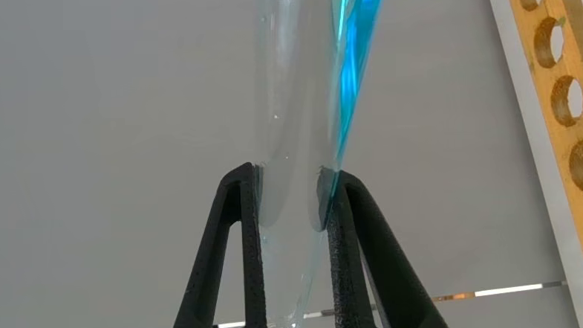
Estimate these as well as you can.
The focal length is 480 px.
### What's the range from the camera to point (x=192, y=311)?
approx. 8 centimeters

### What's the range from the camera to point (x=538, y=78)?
approx. 24 centimeters

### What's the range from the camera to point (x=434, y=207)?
approx. 43 centimeters

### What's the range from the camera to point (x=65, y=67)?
approx. 45 centimeters

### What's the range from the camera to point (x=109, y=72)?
approx. 45 centimeters

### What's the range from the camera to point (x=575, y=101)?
approx. 23 centimeters

